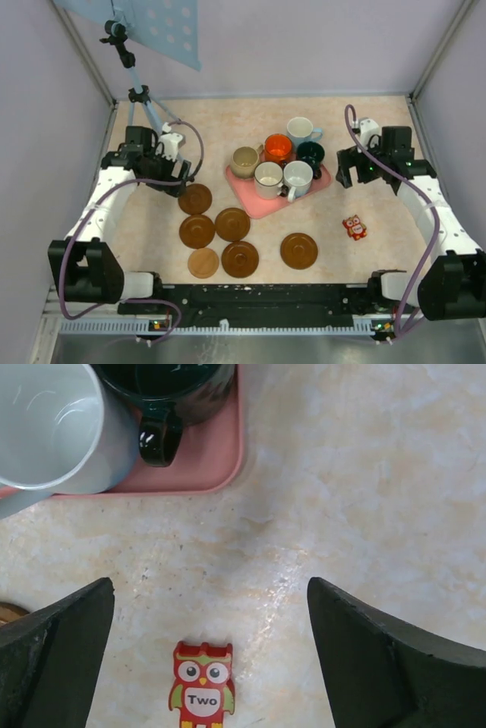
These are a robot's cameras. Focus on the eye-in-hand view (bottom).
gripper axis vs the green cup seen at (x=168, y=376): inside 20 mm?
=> no
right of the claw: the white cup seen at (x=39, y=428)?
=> no
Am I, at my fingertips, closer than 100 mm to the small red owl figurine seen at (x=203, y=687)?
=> no
